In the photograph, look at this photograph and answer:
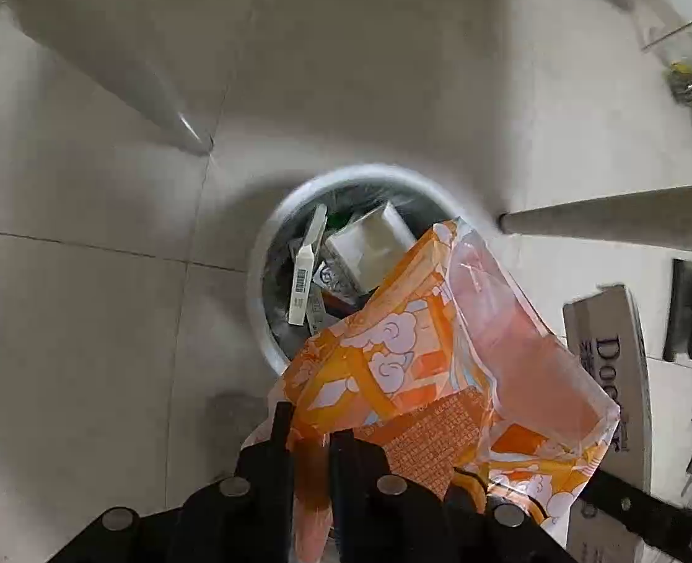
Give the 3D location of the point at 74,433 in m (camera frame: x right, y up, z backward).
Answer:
(-0.546, -0.300, -0.583)

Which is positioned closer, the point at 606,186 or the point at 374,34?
the point at 374,34

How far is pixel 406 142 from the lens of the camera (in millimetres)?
661

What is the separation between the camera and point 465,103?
0.676m

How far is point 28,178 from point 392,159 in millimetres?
702

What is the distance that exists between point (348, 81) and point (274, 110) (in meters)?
0.147

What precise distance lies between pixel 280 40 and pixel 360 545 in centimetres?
75.2

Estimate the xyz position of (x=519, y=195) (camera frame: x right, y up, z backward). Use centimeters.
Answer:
(35.5, 17.9, -71.2)

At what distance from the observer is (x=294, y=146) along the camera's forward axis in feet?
2.066

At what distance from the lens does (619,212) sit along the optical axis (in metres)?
0.389

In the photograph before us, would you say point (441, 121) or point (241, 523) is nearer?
point (241, 523)

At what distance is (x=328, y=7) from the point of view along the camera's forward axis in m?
0.616

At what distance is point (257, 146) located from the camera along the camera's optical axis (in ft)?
2.029

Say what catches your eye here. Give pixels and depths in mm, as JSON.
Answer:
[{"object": "round white trash bin", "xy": [271, 239], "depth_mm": 396}]

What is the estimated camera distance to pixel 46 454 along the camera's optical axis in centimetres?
56.9

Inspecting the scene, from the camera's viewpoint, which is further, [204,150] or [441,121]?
[441,121]

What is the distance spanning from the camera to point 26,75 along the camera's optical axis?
50.6 centimetres

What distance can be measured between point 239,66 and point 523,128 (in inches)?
22.64
